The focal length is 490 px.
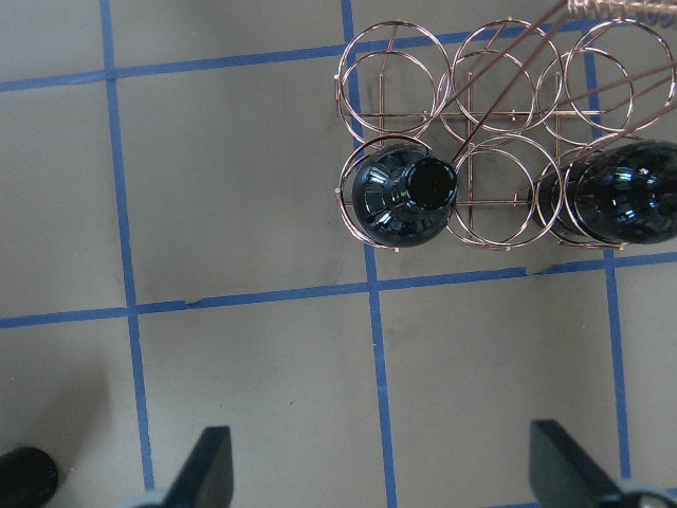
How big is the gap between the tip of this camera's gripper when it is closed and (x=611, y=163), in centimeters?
28.0

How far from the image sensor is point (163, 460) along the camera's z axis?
497 millimetres

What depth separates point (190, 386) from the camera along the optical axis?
0.496 metres

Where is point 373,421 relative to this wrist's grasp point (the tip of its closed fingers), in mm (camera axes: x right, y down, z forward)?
(18, 113, 334)

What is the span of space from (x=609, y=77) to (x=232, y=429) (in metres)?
0.520

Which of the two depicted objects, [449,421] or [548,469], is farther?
[449,421]

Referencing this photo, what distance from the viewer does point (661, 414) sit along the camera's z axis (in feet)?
1.608

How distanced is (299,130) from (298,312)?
0.183 metres

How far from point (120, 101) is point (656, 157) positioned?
18.61 inches

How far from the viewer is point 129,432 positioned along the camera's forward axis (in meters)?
0.498

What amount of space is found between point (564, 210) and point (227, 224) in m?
0.310

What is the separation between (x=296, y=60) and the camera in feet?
1.605

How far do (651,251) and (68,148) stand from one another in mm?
595

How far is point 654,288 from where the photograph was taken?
0.488m

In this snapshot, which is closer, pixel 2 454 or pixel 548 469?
pixel 548 469

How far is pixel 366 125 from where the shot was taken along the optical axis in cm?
47.2

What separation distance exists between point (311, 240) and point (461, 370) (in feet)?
0.656

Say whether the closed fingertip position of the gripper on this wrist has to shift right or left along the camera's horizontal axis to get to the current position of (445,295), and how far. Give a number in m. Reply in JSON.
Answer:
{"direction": "right", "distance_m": 0.091}

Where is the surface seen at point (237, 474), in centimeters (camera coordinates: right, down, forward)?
(-10.9, 22.8, 49.7)

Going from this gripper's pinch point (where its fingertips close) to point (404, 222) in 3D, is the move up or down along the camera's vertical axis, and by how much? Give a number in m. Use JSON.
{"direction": "up", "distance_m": 0.079}

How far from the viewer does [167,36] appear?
490 mm

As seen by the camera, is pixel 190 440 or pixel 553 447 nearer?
pixel 553 447

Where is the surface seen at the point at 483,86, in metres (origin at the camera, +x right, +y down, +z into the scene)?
(0.139, -0.164, 0.488)

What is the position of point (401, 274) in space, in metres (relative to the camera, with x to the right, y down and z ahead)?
(0.057, 0.024, 0.491)

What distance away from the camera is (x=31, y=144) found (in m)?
0.493
